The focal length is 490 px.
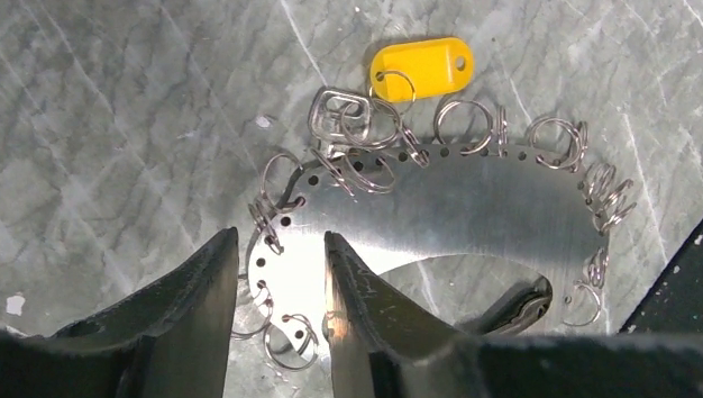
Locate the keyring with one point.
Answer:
(455,214)

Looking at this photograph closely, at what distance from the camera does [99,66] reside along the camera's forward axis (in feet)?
0.511

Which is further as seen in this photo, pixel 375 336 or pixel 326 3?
pixel 326 3

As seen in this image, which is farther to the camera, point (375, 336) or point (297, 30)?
point (297, 30)

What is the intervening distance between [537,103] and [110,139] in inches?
7.12

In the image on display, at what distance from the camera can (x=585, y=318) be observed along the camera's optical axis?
26.8cm

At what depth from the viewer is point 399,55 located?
0.190m

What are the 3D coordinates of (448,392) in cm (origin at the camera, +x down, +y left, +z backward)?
(1.5, -0.7, -3.8)

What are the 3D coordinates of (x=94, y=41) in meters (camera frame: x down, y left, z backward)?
(-0.053, 0.086, -0.153)

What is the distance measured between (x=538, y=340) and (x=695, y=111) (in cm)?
28.4

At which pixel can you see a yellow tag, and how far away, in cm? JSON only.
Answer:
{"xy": [421, 68], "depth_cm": 19.5}

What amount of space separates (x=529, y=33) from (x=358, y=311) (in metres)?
0.176

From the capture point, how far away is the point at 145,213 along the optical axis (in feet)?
0.565

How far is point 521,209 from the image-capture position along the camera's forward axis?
0.234 metres

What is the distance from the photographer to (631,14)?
0.768ft

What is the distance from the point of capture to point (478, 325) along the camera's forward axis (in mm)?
243

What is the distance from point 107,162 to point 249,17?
0.239ft

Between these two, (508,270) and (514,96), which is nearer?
(514,96)

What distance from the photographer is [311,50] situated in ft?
0.597
